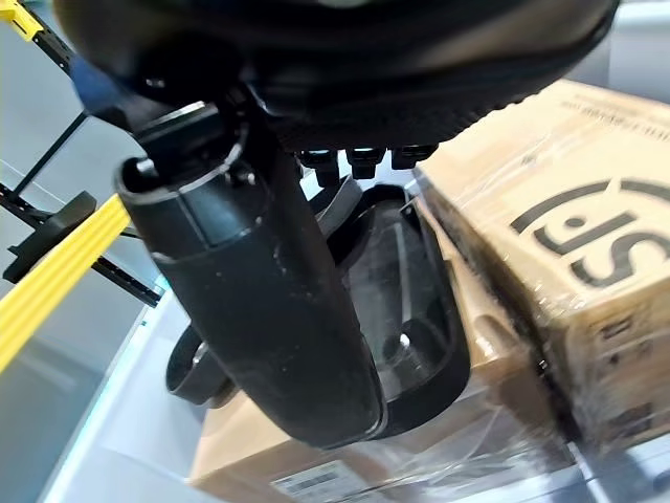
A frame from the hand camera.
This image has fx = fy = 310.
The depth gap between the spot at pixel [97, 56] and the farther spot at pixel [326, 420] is 4 cm.
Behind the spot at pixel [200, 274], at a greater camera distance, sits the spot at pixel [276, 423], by 3 cm.
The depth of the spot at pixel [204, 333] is 6 cm.
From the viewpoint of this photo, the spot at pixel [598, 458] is 19 cm away.
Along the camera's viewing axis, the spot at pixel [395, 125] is 6 cm out.
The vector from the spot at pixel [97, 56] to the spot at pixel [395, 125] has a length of 5 cm.
